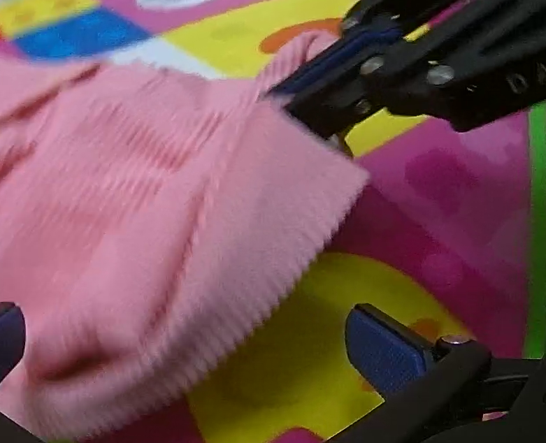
Measured from the camera, the farther of the surface at (203,415) and the surface at (461,390) is the surface at (203,415).
As for the surface at (514,103) and the surface at (518,270), the farther away is the surface at (518,270).
The surface at (403,65) sits five inches from the camera.
The range from the camera to the surface at (484,198) is eleven inches.
Relative to the camera, the surface at (493,156) sits at a depth of twelve inches.
Taking depth into account, the surface at (493,156) and the surface at (403,65) are seven inches apart.
